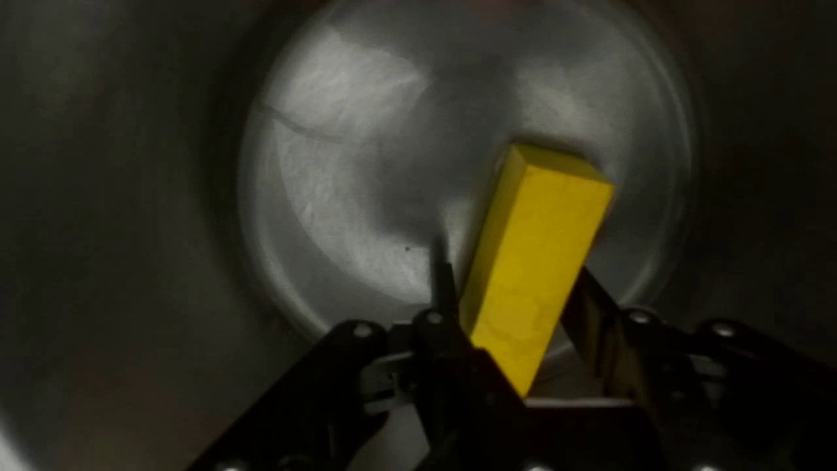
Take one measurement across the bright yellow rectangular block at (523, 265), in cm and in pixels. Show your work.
True size ≈ 3.4 cm
Opposite edges: (476, 245), (573, 287)
Size in the image = √((573 - 476)² + (287 - 245)²) = 106 px
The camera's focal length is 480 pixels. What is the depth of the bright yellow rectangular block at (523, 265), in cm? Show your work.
Distance = focal length × true size / size in the image = 480 × 3.4 / 106 = 15.4 cm
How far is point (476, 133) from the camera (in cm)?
15.6
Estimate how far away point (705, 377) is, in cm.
11.7
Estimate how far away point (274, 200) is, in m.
0.17
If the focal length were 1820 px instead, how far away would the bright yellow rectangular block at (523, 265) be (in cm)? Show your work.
Distance = focal length × true size / size in the image = 1820 × 3.4 / 106 = 58.4 cm
